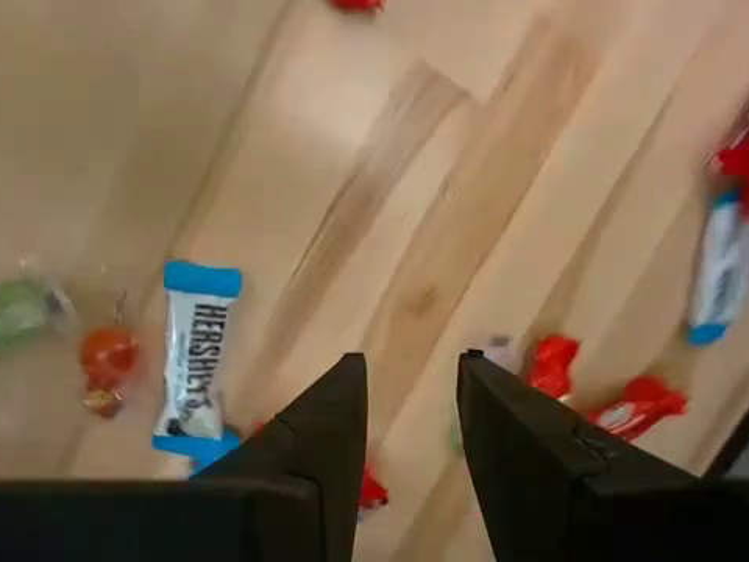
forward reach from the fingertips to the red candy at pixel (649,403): 155 millimeters
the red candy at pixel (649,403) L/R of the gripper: Right
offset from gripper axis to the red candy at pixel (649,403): Right by 153 millimeters / down by 108 millimeters
